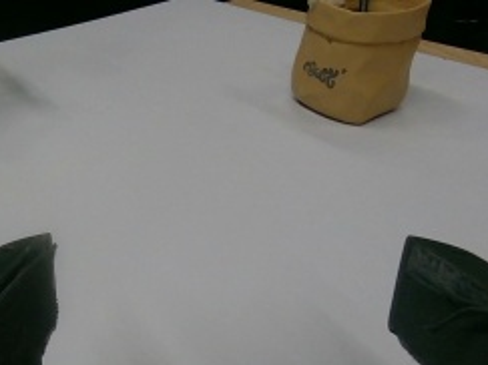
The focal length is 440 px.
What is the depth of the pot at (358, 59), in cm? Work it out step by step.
Physical size ≈ 7.6 cm
Edges: (302, 42), (410, 67)
Apparent size = √((410 − 302)² + (67 − 42)²) = 111 px
Distance from the camera = focal length × physical size / apparent size = 440 × 7.6 / 111 = 30.1 cm
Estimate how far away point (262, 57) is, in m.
0.439
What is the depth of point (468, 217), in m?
0.234
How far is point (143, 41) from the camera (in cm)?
50.1
